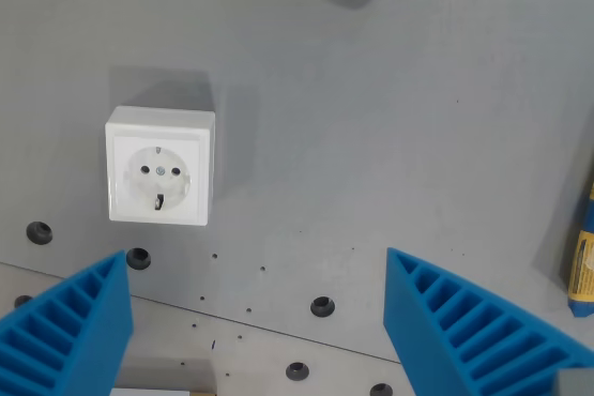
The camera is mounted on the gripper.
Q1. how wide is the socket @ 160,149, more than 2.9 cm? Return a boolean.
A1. true

